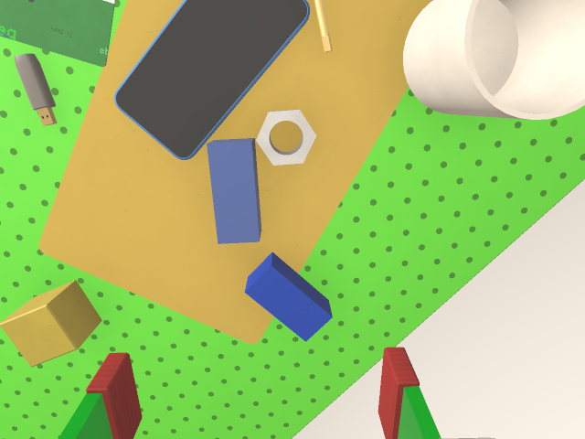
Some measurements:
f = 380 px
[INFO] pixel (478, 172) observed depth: 31 cm
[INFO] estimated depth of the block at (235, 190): 28 cm
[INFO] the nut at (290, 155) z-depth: 28 cm
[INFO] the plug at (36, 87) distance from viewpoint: 27 cm
